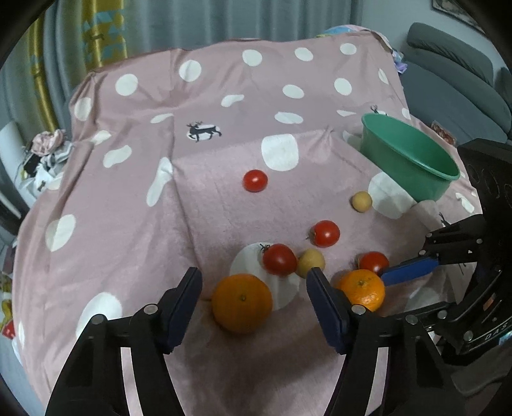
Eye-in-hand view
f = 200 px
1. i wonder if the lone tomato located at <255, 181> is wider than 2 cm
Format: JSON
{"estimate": true}
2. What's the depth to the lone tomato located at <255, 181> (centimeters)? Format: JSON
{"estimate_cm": 24.0}
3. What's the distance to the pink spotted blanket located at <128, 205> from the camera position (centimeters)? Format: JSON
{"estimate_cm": 23.3}
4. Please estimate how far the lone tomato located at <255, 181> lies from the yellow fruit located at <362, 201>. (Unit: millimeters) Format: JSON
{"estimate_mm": 136}
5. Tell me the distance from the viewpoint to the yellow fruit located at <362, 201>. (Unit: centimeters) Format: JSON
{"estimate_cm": 21.8}
